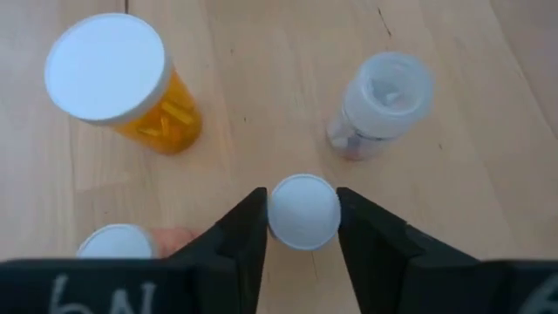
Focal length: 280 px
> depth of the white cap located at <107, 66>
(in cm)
~10.4 centimeters.
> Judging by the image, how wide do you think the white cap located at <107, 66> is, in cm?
~4.5 centimeters.
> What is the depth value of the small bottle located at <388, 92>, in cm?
~11.0 centimeters.
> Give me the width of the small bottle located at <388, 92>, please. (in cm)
~2.9 centimeters.
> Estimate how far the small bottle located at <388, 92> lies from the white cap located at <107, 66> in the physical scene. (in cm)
~10.7 centimeters.
